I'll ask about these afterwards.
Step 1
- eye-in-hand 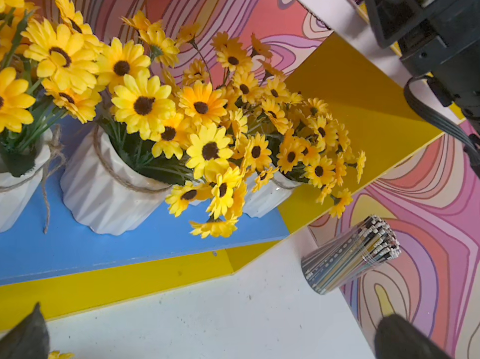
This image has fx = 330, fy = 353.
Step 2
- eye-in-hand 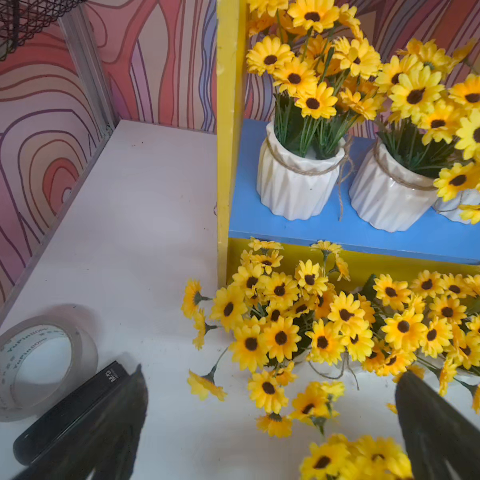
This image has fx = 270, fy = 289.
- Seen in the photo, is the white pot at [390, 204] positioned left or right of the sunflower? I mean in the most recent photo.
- right
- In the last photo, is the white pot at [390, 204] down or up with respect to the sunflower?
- down
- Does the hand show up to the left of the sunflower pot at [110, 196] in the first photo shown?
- no
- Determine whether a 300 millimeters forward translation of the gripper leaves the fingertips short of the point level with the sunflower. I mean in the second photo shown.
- no
